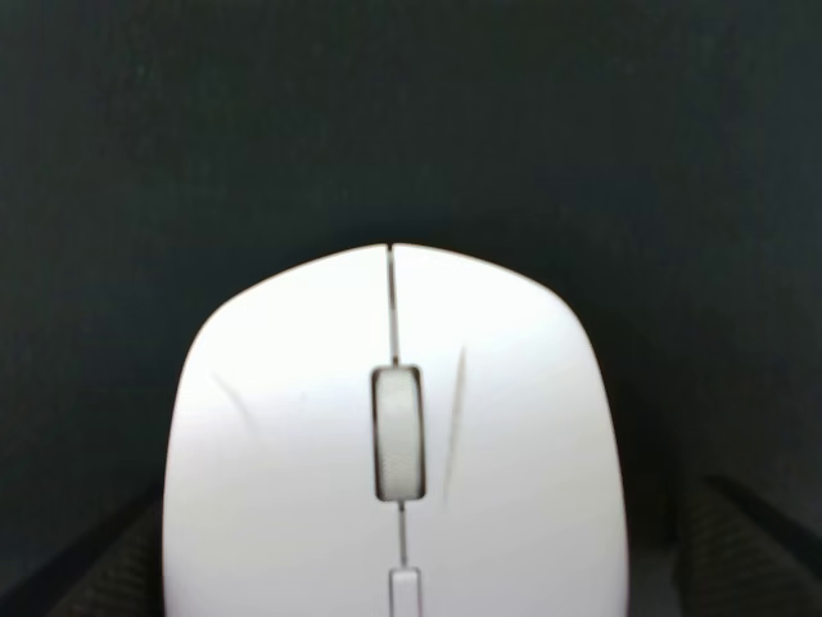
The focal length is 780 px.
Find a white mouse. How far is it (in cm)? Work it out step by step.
Location: (392, 446)
Edge pixels: (171, 431), (612, 431)
Size in pixels = 612 − 171 = 441 px
Physical size ≈ 5.2 cm
Depth = focal length × physical size / size in pixels = 780 × 5.2 / 441 = 9.2 cm
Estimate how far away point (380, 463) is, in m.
0.091
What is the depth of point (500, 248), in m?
0.104
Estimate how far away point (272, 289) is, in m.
0.093
